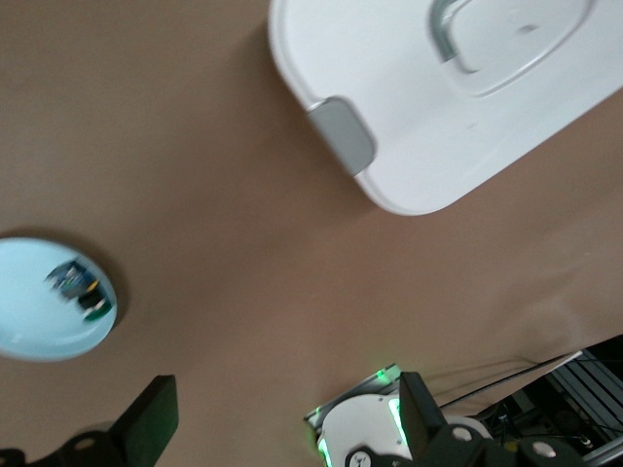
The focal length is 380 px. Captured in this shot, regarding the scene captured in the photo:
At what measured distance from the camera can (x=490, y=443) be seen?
0.102 meters

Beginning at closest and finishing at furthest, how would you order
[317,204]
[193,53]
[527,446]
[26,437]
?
1. [527,446]
2. [193,53]
3. [317,204]
4. [26,437]

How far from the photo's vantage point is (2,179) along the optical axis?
1.371 ft

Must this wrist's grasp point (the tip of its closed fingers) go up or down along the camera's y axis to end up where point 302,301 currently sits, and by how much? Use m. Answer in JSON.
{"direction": "down", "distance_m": 0.032}

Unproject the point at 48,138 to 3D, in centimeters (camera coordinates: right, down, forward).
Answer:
(-29.0, -10.8, 40.7)

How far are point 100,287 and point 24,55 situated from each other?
26.6 centimetres

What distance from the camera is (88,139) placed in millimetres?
413

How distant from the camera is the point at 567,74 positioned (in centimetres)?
30.3

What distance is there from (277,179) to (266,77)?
0.118m

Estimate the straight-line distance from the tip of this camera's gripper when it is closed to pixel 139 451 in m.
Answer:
0.065

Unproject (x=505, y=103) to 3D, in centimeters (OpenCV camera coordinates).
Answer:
(15.7, -11.0, 30.7)

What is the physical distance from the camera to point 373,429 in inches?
24.86

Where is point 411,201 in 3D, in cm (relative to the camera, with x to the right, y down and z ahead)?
(8.7, -3.2, 33.8)

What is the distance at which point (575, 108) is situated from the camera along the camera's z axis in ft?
1.038

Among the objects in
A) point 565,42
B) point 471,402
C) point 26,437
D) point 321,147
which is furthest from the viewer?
point 471,402

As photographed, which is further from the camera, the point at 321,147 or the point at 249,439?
the point at 249,439

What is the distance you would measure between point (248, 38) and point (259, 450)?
0.684 metres

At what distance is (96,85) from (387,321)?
1.647 feet

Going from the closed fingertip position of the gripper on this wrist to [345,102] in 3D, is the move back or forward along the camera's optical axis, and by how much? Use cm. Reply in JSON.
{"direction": "forward", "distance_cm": 12.5}

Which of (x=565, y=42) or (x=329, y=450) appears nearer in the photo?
(x=565, y=42)

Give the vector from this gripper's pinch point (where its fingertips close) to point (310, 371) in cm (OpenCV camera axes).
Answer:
(0.3, 16.1, 46.5)

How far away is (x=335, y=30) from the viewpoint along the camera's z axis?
0.873 feet

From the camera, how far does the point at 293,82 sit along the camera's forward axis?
0.282 meters

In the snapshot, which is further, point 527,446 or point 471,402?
point 471,402

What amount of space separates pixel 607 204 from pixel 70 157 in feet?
2.413

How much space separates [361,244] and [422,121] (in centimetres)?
25.0

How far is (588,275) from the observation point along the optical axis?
2.066 ft
